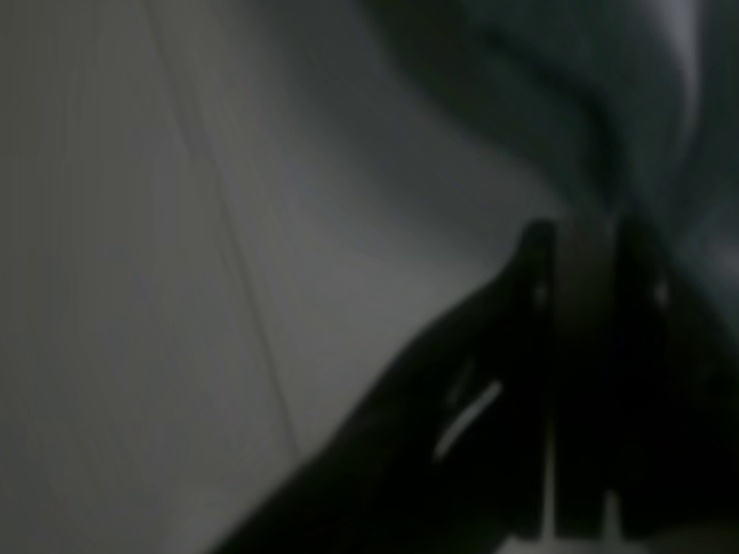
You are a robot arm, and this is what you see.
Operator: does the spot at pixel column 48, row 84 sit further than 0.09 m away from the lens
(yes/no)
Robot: yes
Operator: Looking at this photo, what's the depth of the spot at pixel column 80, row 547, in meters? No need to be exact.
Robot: 0.16
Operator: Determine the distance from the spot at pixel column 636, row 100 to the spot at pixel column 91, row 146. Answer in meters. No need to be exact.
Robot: 0.12
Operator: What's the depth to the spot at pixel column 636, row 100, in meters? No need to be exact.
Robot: 0.16
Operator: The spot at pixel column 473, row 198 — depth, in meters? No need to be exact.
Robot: 0.17
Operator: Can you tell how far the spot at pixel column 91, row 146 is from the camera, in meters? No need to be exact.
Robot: 0.18
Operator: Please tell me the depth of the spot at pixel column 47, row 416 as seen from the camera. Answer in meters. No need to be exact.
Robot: 0.17
